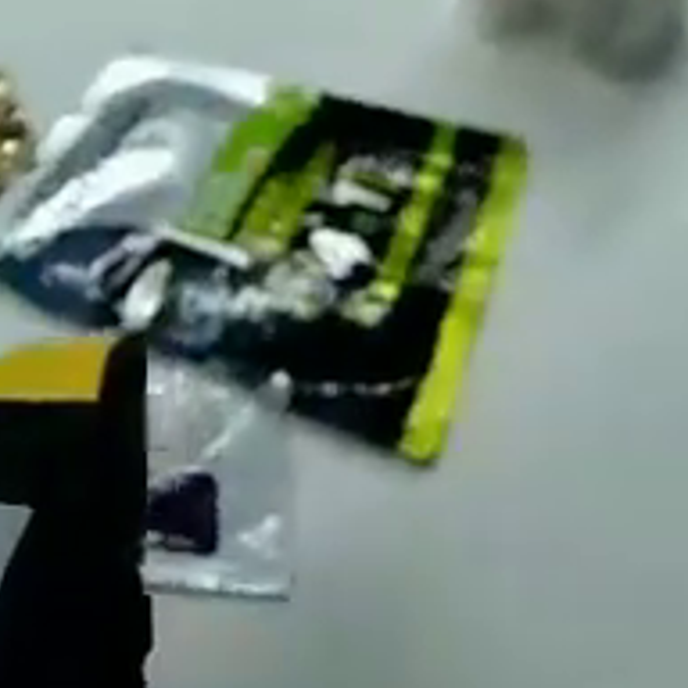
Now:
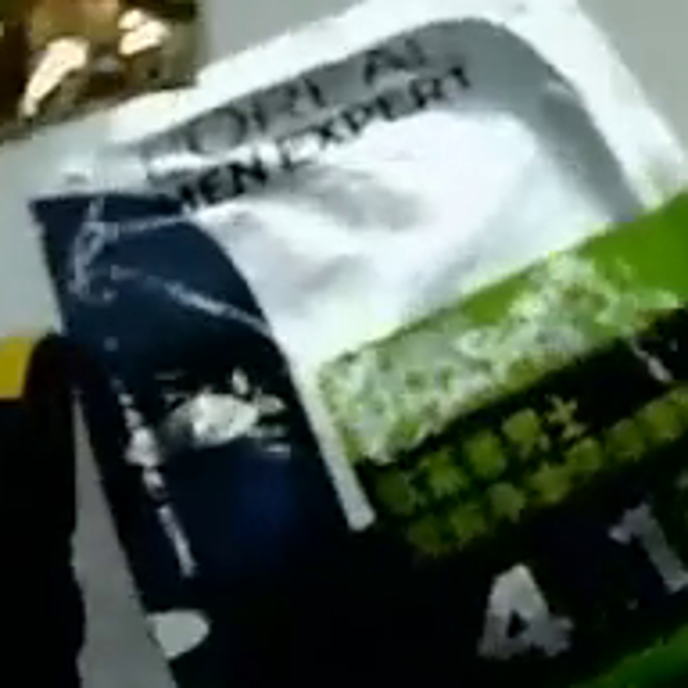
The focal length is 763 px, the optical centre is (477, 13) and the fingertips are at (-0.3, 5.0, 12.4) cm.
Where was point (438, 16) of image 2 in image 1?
[138, 82]
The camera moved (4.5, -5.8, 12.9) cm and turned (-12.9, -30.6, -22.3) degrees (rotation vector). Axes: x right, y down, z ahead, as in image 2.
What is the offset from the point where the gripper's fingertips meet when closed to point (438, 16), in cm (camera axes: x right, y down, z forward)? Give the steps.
Same point in image 1: (138, 82)
Lens distortion: too large to triangulate
Depth by eye: about 15.7 cm
Right of the camera = (x - centre x) * depth / focal length = (438 - 477) * 15.7 / 763 = -0.8 cm
Down from the camera = (y - centre y) * depth / focal length = (16 - 13) * 15.7 / 763 = 0.1 cm
Offset = (right, down, depth) - fingertips = (-0.8, 0.1, 15.7) - (-0.3, 5.0, 12.4) = (-0.5, -4.9, 3.3) cm
Between the fingers? no
